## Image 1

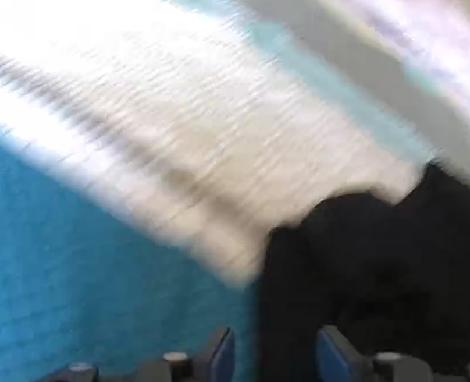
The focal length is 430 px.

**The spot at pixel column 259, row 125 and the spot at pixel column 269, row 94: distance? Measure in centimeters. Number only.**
6.0

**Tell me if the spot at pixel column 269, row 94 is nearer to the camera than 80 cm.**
yes

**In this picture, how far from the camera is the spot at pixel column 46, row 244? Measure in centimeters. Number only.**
22.0

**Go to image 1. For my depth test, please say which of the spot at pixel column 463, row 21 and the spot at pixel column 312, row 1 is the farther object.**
spot at pixel column 463, row 21

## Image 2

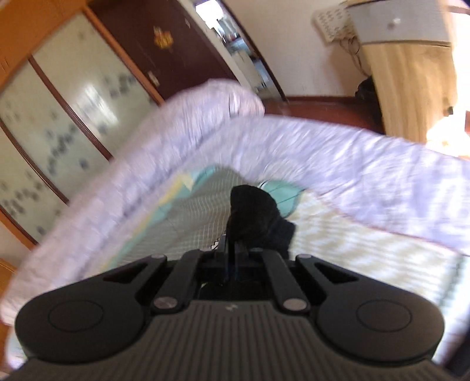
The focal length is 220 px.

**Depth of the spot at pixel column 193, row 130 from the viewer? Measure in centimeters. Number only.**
79.5

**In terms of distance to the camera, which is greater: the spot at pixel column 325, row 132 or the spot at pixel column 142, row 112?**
spot at pixel column 142, row 112

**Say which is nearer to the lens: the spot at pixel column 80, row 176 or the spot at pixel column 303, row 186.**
spot at pixel column 303, row 186

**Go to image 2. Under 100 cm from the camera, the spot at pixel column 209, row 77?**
no

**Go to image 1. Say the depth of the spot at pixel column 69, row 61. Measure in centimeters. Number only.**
31.5

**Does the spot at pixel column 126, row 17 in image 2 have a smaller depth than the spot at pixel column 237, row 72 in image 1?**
no

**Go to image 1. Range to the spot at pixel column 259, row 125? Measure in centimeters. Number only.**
39.2

